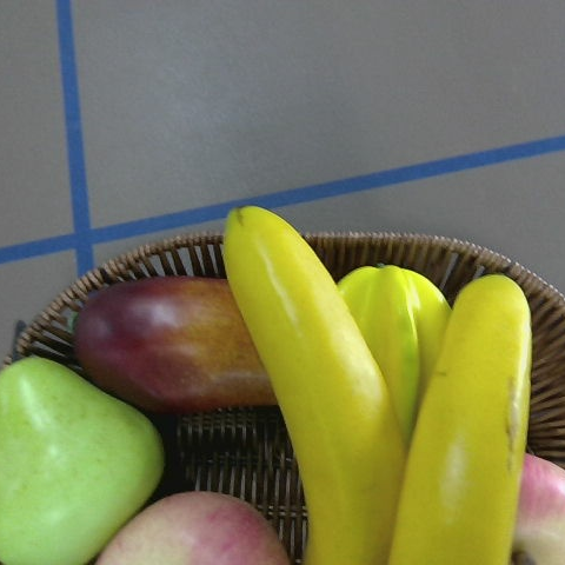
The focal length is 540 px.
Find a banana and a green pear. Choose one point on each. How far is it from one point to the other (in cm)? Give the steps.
Banana: pixel (328, 383), depth ≈ 20.3 cm
Green pear: pixel (74, 458), depth ≈ 22.1 cm
Gap in the image plane ≈ 10.9 cm
Depth gap = 22.1 − 20.3 = 1.8 cm
Straight-line distance = √(gap in the image plane² + depth gap²) = √(10.9² + 1.8²) = 11.0 cm
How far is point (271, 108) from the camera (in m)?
0.347
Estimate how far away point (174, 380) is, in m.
0.240
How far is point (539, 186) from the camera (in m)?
0.333
